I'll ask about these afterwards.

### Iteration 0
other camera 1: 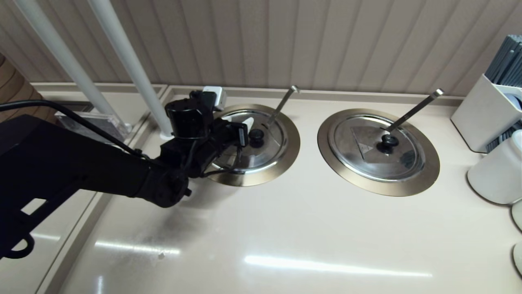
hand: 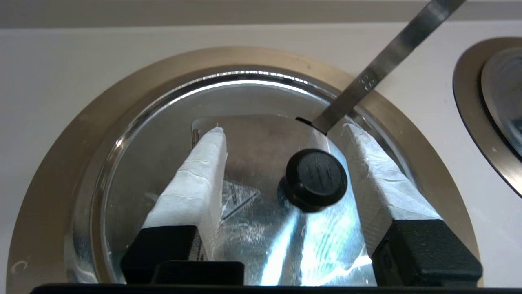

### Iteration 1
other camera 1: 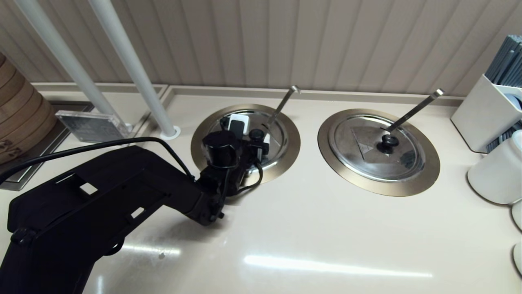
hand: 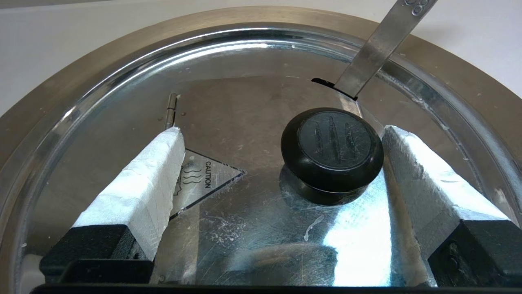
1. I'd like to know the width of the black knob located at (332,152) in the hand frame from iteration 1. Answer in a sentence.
A grasp on the black knob located at (332,152) in the hand frame from iteration 1 requires a jaw opening of about 4.0 centimetres.
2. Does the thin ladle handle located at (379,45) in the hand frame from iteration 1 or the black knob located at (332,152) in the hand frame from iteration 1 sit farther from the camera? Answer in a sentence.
Measured from the camera, the farther of the thin ladle handle located at (379,45) in the hand frame from iteration 1 and the black knob located at (332,152) in the hand frame from iteration 1 is the thin ladle handle.
